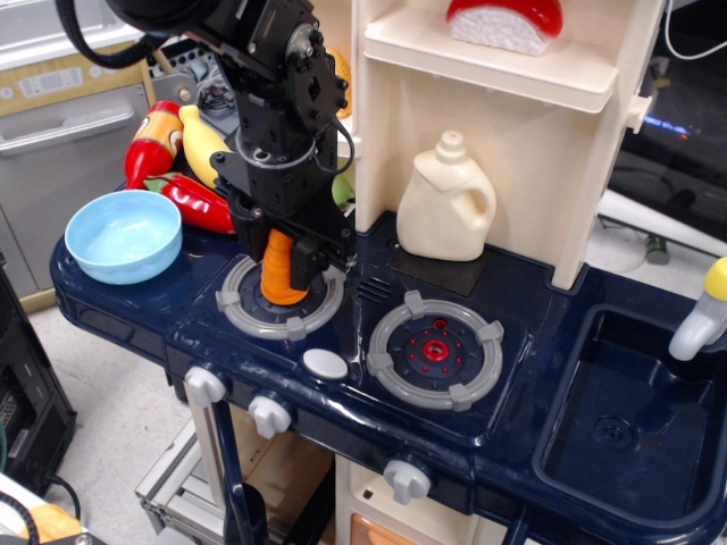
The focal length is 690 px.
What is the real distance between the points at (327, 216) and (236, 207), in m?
0.058
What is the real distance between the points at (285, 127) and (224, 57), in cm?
4.1
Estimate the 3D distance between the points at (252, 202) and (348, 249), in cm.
6.8
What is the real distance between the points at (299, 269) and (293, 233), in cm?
2.2
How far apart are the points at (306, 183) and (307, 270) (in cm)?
5.4
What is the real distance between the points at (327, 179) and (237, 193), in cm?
5.4
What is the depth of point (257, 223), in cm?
42.3
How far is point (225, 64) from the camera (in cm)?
31.4
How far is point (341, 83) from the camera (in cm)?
33.2
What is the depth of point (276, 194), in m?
0.365
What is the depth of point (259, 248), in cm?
44.0
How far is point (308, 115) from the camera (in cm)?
31.7
